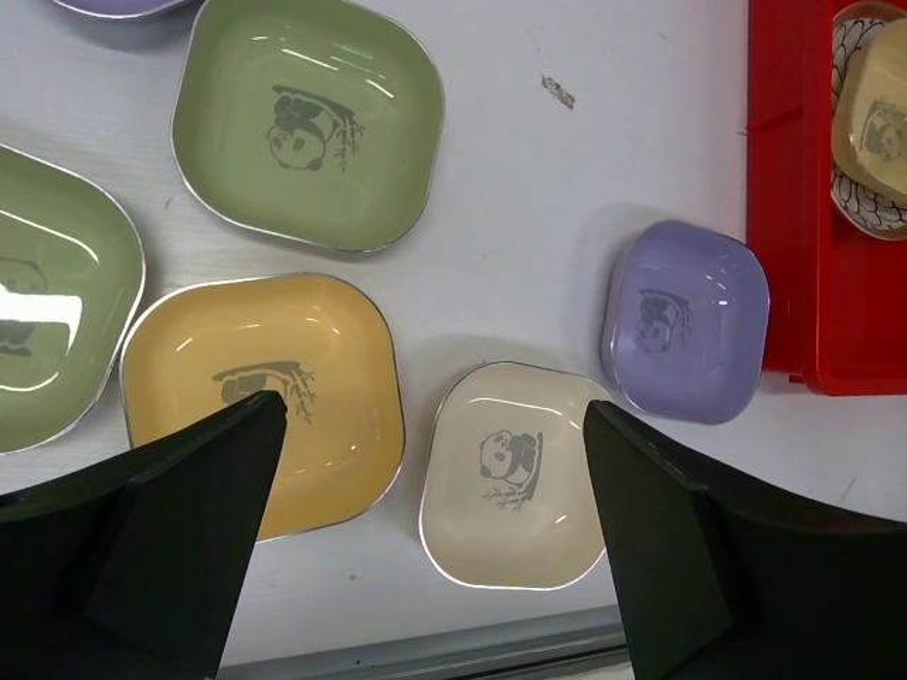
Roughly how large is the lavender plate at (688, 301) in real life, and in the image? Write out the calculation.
Physical size ≈ 14.5 cm
Edge pixels: (672, 416), (700, 229)
Apparent size = sqrt((700 - 672)^2 + (416 - 229)^2) = 189 px
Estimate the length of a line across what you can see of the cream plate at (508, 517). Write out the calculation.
Physical size ≈ 14.6 cm
Edge pixels: (510, 588), (517, 364)
Apparent size = sqrt((517 - 510)^2 + (588 - 364)^2) = 224 px
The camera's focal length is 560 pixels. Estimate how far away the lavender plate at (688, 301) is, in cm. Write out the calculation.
Distance = focal length * physical size / apparent size = 560 * 14.5 / 189 = 43.0 cm
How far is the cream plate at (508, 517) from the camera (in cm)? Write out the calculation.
Distance = focal length * physical size / apparent size = 560 * 14.6 / 224 = 36.5 cm
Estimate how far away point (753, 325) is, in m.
0.436
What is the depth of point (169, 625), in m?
0.093
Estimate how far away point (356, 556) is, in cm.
35.3
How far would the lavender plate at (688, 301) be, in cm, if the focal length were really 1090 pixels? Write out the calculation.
Distance = focal length * physical size / apparent size = 1090 * 14.5 / 189 = 83.6 cm
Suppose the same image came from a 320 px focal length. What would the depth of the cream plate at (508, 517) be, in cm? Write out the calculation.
Distance = focal length * physical size / apparent size = 320 * 14.6 / 224 = 20.9 cm
